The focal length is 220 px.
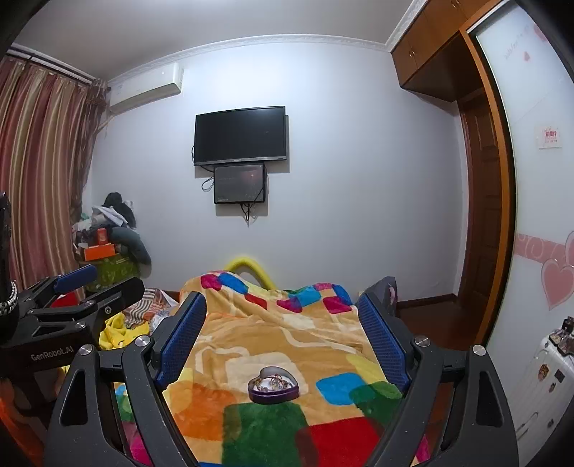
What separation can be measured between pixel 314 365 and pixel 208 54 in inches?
94.13

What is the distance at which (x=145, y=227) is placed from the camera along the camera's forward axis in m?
1.75

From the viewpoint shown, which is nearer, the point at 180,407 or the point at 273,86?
the point at 180,407

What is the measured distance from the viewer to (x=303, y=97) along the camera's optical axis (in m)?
1.53

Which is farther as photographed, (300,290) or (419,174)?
(419,174)

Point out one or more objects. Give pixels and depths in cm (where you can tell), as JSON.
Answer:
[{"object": "white suitcase", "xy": [545, 377]}, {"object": "cluttered stand", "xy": [108, 252], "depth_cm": 134.5}]

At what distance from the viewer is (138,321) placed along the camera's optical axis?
93.1 cm

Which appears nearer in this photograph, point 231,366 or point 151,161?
point 231,366

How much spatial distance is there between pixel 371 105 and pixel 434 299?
191.1 centimetres

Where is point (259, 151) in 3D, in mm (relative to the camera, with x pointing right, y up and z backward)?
(-152, 643, -1555)

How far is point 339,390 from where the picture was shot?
0.37 metres

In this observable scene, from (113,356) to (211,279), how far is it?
89.0cm

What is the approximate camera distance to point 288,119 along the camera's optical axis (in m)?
1.57

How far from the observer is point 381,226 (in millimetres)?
1671

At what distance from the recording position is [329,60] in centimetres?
145.9

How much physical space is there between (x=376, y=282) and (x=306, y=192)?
0.97 meters

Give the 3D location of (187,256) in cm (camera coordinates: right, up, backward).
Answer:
(-78.6, -16.0, -177.5)

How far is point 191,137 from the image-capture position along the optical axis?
1620 mm
